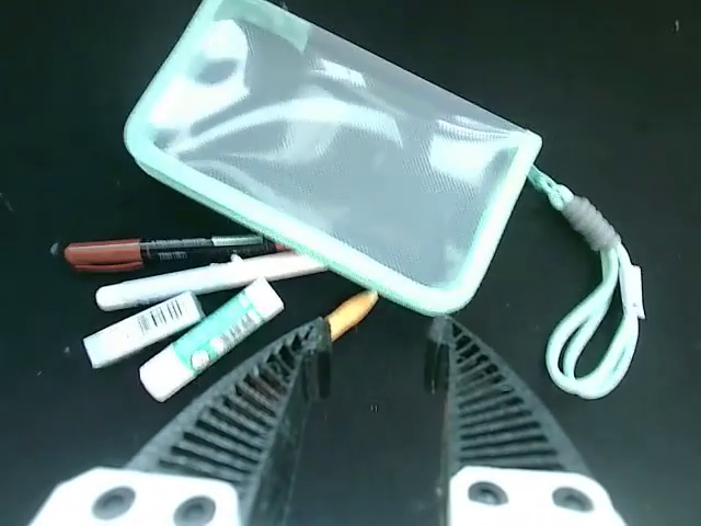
For this image, determine the depth of the point at x=46, y=316. [meters] 0.273
Estimate depth: the point at x=193, y=59. [meters] 0.298
What distance separates the point at x=282, y=279 from the point at x=193, y=59, in meters? 0.143
Determine whether the point at x=66, y=124 is located at a distance greater than 0.2 m from the camera. Yes
At what distance from the camera does the point at x=528, y=262 appear, in meters? 0.300
I'm wondering how far the point at x=292, y=243 is from the point at x=46, y=316. [meters] 0.142
Please estimate how far the point at x=528, y=262 lies from the point at x=66, y=124. [meters] 0.287
